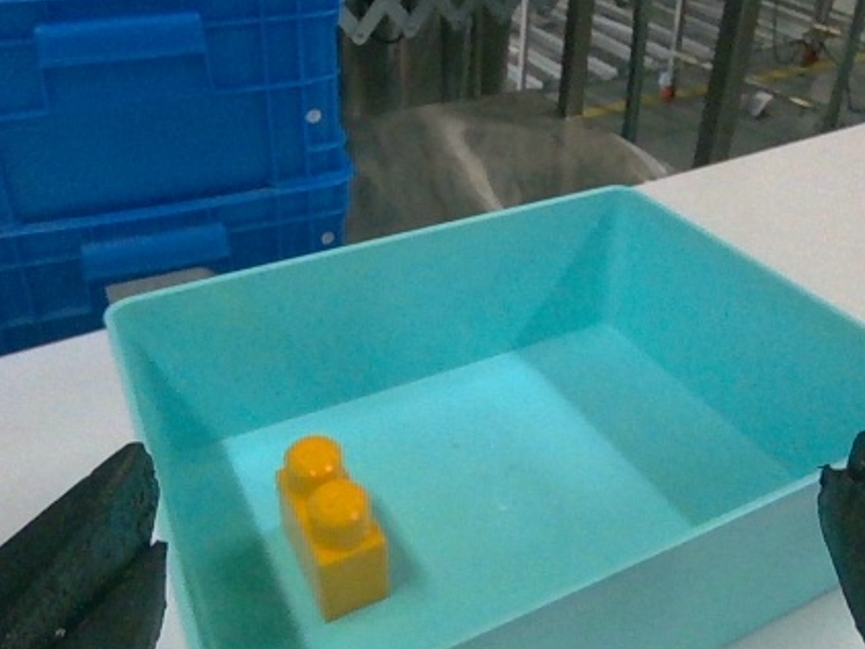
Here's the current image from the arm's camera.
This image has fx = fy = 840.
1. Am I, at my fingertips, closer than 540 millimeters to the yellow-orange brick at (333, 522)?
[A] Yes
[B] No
A
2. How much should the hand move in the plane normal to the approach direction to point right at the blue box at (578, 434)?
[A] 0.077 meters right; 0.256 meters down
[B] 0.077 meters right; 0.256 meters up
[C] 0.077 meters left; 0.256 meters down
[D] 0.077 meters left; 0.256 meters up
A
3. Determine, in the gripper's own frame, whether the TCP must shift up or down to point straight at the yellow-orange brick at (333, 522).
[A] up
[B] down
B
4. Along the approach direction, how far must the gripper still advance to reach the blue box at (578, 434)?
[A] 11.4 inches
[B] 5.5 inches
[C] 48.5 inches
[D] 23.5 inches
A
